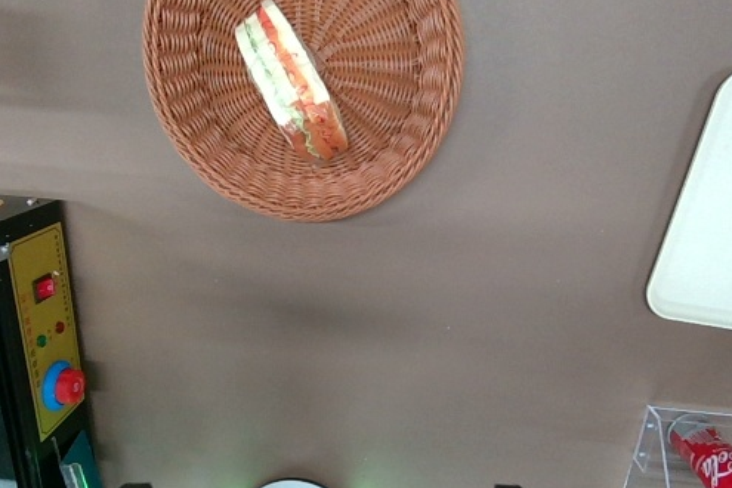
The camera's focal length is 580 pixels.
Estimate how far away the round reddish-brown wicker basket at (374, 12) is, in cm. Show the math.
Actual size ≈ 29.1 cm
Opposite edges: (148, 84), (460, 84)
Apparent size = 460 − 148 = 312 px
Distance = focal length × actual size / apparent size = 580 × 29.1 / 312 = 54.1 cm
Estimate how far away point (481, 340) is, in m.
0.675
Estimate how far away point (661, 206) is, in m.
0.600
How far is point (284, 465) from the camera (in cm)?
76.6
